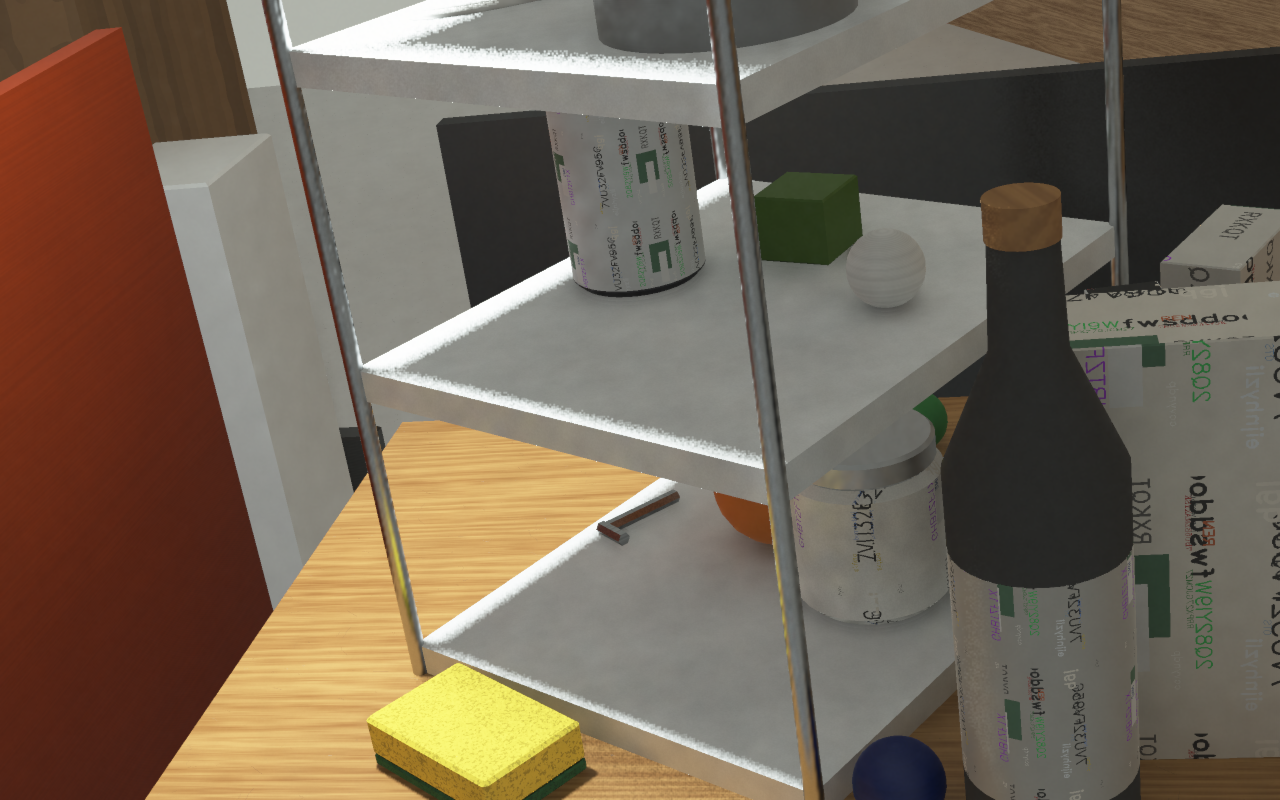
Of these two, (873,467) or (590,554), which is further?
(590,554)

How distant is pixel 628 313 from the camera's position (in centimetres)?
94.5

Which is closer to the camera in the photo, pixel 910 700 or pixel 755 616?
pixel 910 700

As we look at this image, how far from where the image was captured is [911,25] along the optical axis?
2.552 feet

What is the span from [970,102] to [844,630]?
56.3cm

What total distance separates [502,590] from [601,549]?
6.7cm

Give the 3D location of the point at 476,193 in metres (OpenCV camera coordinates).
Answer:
(-0.134, -0.170, 1.474)

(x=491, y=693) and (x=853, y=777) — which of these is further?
(x=491, y=693)

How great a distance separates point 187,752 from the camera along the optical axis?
96.1 centimetres

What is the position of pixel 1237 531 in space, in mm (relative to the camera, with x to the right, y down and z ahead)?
(261, 57, 784)

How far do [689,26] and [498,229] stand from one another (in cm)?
76.0

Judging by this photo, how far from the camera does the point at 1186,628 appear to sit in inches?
31.84

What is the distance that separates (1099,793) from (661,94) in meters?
0.34

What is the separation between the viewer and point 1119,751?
753 millimetres

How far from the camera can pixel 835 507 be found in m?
0.92

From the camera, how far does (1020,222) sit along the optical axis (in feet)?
2.21

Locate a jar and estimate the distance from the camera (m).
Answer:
(875, 529), 0.918 m

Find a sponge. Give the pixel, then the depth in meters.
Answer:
(476, 740), 0.883 meters

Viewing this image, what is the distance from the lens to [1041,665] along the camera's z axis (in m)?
0.73
